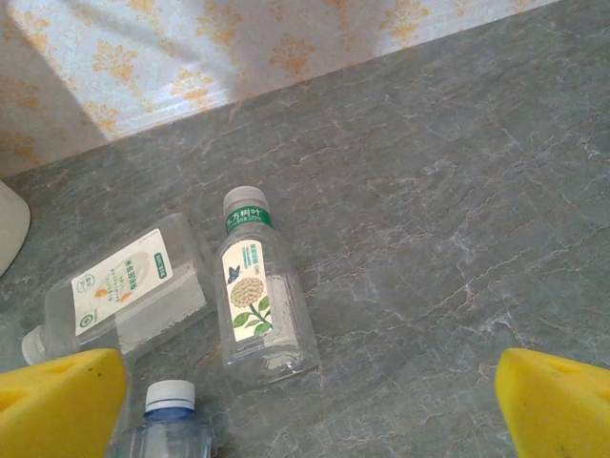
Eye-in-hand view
Prompt: How far does the flat white-labelled bottle at x=133, y=286 sit from the gripper fingertips? A rough figure will do. Reply in plain English.
Response: I estimate 247 millimeters.

